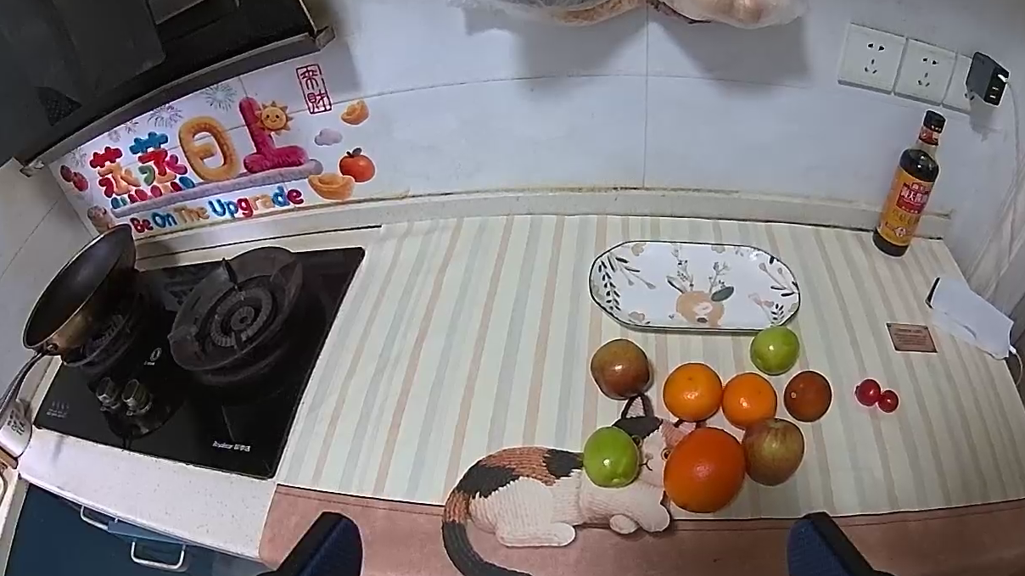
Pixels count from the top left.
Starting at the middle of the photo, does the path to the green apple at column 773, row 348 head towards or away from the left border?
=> away from
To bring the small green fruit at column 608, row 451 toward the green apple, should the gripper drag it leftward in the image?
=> no
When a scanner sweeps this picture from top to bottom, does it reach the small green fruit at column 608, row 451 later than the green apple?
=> yes
